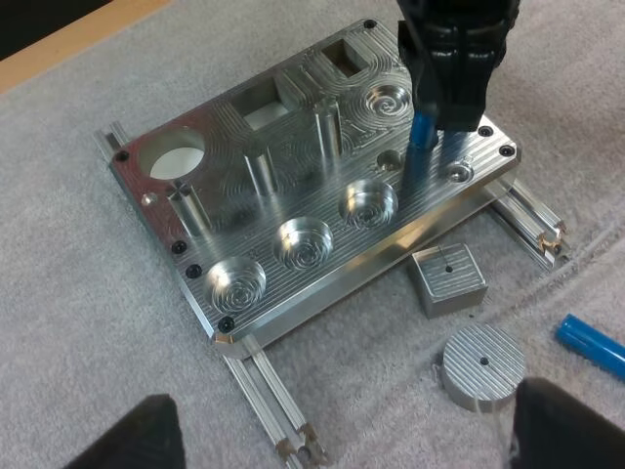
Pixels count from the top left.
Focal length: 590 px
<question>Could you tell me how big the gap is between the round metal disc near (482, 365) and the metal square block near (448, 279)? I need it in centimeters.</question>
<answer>2.1 centimeters</answer>
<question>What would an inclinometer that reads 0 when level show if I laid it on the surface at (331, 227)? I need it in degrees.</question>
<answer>2°</answer>
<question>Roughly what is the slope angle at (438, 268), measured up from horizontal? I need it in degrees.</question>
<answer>2°</answer>
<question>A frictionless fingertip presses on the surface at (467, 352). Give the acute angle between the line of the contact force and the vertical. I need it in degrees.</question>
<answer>2°</answer>
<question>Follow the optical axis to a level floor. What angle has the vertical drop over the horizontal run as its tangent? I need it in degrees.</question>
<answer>59°</answer>
